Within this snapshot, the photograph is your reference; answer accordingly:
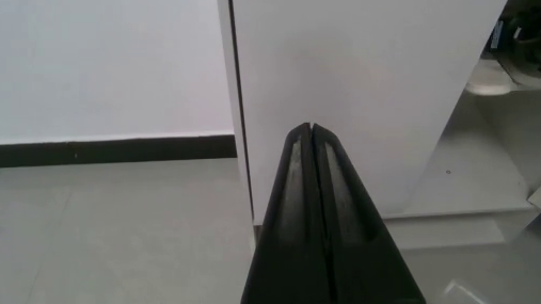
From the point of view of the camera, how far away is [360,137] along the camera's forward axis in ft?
1.16

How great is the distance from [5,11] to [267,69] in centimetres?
41.7

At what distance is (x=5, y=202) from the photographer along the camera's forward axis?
633 mm

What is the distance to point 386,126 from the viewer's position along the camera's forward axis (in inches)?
13.49

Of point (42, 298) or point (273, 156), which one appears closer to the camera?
point (273, 156)

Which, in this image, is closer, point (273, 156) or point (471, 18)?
point (471, 18)

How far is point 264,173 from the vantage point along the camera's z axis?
15.20 inches

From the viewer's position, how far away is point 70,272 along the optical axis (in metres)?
0.56

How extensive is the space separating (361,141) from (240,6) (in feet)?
0.60

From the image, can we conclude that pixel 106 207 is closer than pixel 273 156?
No

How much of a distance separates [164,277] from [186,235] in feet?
0.24

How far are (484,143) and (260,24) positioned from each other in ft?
1.51

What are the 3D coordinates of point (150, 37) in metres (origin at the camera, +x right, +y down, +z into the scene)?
(-0.172, -0.164, 0.505)

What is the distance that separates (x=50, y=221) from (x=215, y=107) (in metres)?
0.35

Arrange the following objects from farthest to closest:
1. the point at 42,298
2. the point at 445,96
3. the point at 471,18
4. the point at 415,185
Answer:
the point at 42,298 > the point at 415,185 > the point at 445,96 > the point at 471,18

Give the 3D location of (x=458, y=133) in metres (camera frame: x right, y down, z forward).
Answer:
(0.306, -0.030, 0.558)

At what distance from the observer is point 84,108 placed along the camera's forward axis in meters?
0.59

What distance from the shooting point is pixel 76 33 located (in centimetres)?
49.8

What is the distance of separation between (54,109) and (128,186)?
176 mm

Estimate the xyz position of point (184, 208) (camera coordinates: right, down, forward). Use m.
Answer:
(-0.153, 0.100, 0.621)

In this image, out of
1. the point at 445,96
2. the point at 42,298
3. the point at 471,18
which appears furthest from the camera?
the point at 42,298

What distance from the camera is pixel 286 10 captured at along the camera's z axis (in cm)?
25.0

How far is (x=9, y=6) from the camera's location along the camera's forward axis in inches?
18.51
